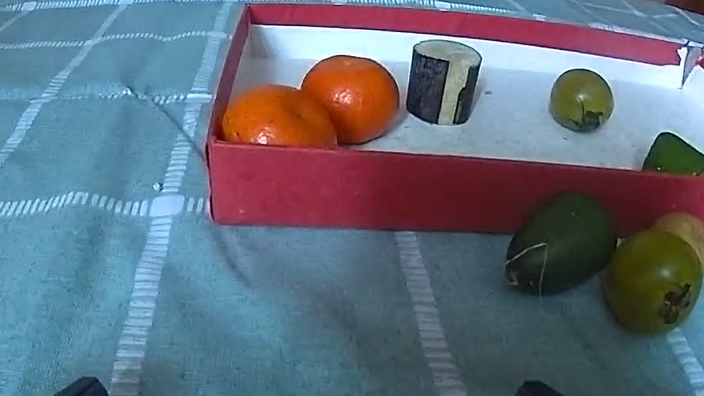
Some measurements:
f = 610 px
The green round fruit at (655,276) is the destination. Which way should the dark cut cylinder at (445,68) be pushed: left or right?
[A] right [B] left
-> A
which direction does the dark cut cylinder need to be dragged to reach the green oval fruit at (564,242), right or left?
[A] left [B] right
-> B
quick one: does the red box at (395,187) move right or left to get to the green round fruit at (655,276)?
[A] right [B] left
-> A
Ignoring horizontal offset, is the dark cut cylinder down or up from the green round fruit at (655,276) in the frame?
[A] up [B] down
-> A
